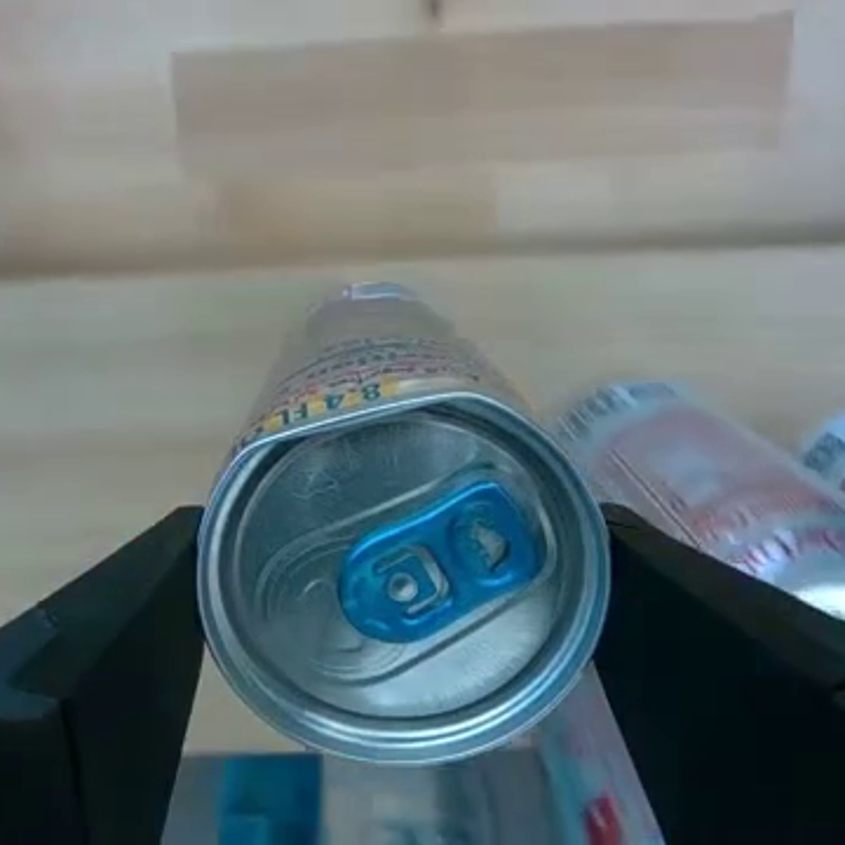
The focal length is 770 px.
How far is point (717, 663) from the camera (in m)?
0.073
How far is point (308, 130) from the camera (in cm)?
28.3
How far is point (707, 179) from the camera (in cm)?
28.6
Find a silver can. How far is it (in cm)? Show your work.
Position in the image: (402, 559)
Edge pixels: (244, 700), (526, 417)
Span in the image = √((526 - 244)² + (700 - 417)²) = 400 px
Actual span ≈ 5.0 cm
Depth = focal length × actual span / span in the image = 770 × 5.0 / 400 = 9.6 cm
